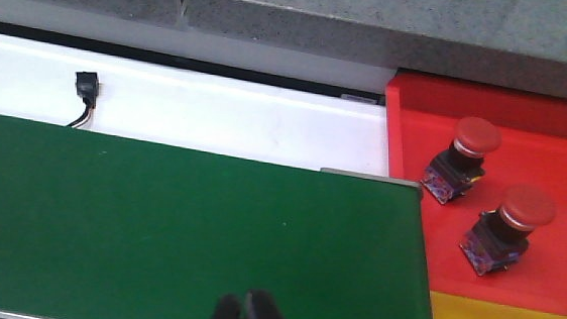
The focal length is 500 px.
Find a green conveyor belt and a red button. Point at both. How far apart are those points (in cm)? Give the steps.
Green conveyor belt: pixel (54, 222), depth ≈ 32.6 cm
Red button: pixel (476, 132), depth ≈ 40.7 cm
Offset across the image ≈ 32.0 cm
Depth offset = 40.7 - 32.6 = 8.1 cm
Distance = √(offset across the image² + depth offset²) = √(32.0² + 8.1²) = 33.0 cm
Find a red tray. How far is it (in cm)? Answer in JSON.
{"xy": [427, 104], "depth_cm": 52.2}
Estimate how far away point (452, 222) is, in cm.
44.4
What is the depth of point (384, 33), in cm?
46.4
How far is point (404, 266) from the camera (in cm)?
33.3
